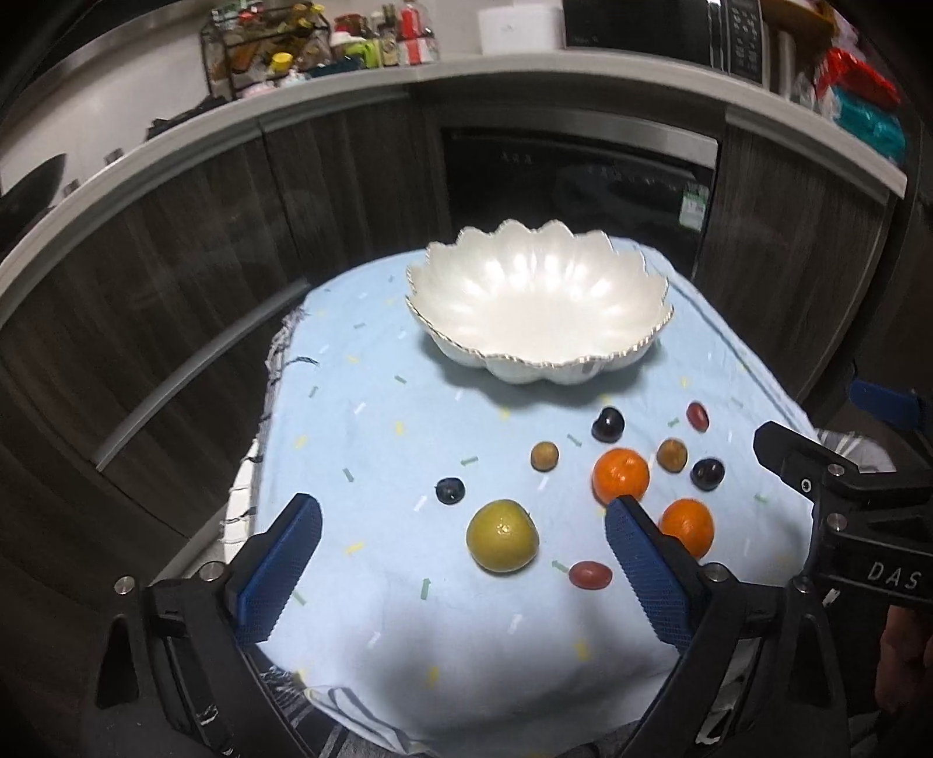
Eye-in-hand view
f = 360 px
### How wide is the green fruit, for grasping purposes (cm)? Digits only.
4.4

